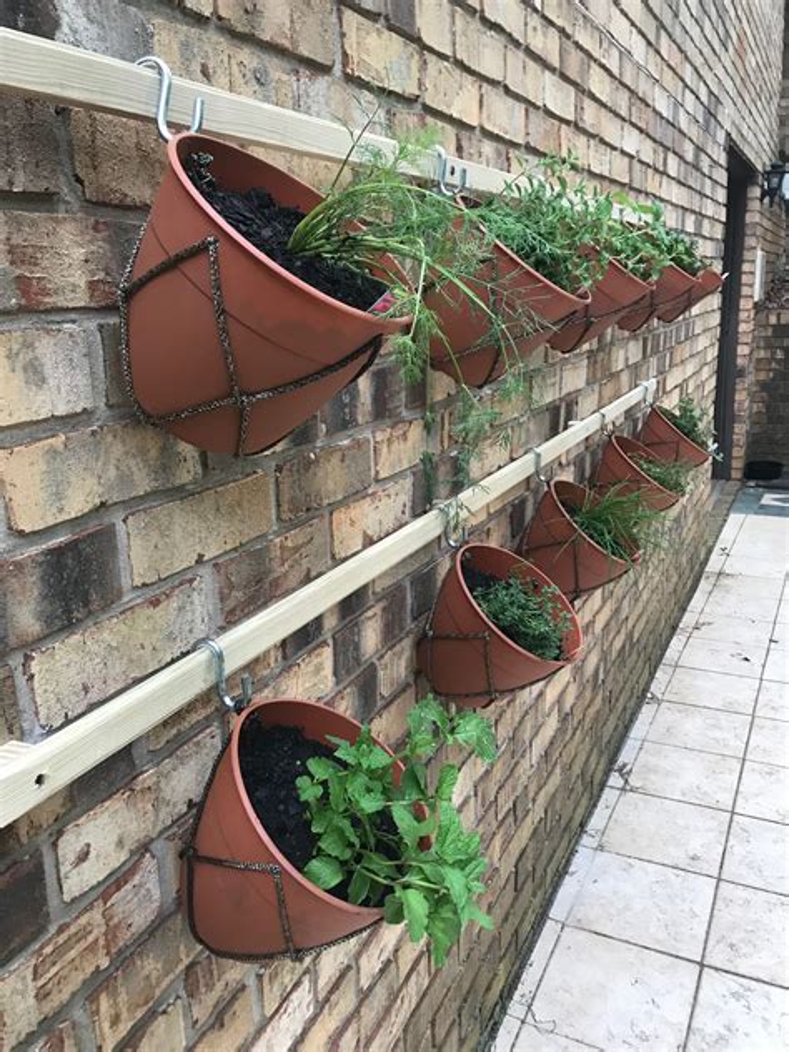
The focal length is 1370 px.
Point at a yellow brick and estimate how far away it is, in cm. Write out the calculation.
Pixel: (115, 653)
Opposite edges: (35, 698), (203, 601)
Size in the image = sqrt((203 - 35)^2 + (698 - 601)^2) = 194 px
True size: about 16.4 cm
Depth = focal length * true size / size in the image = 1370 * 16.4 / 194 = 115.8 cm
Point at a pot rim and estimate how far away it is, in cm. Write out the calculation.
Pixel: (248, 247)
Opposite edges: (168, 142), (395, 332)
Size in the image = sqrt((395 - 168)^2 + (332 - 142)^2) = 296 px
True size: about 23.4 cm
Depth = focal length * true size / size in the image = 1370 * 23.4 / 296 = 108.3 cm
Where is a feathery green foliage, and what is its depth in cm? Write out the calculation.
Pixel: (423, 267)
Opposite edges: (350, 153), (523, 406)
Size in the image = sqrt((523 - 350)^2 + (406 - 153)^2) = 306 px
True size: about 28.1 cm
Depth = focal length * true size / size in the image = 1370 * 28.1 / 306 = 125.8 cm
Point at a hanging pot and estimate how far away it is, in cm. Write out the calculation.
Pixel: (230, 317)
Opposite edges: (173, 140), (273, 443)
Size in the image = sqrt((273 - 173)^2 + (443 - 140)^2) = 319 px
True size: about 24.5 cm
Depth = focal length * true size / size in the image = 1370 * 24.5 / 319 = 105.2 cm
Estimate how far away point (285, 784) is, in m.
1.278
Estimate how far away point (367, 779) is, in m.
1.257
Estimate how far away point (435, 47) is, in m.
1.622
